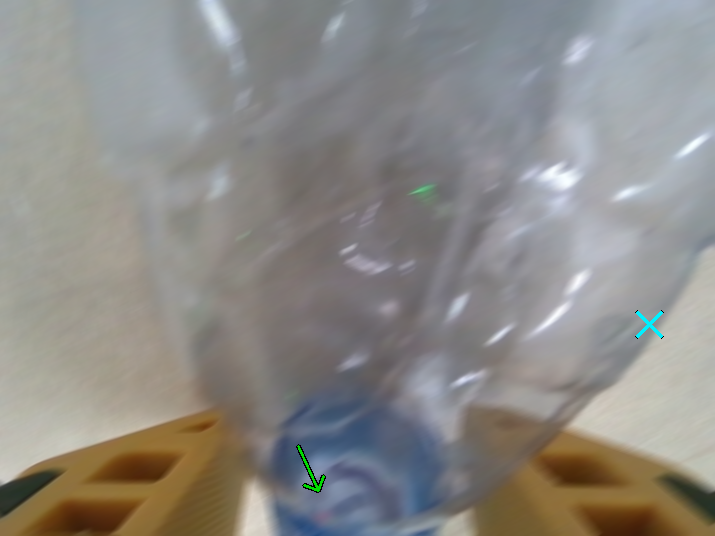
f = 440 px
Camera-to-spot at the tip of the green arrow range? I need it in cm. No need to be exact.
8 cm
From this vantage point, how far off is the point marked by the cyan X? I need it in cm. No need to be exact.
9 cm
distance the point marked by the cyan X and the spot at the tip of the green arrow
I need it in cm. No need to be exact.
8 cm
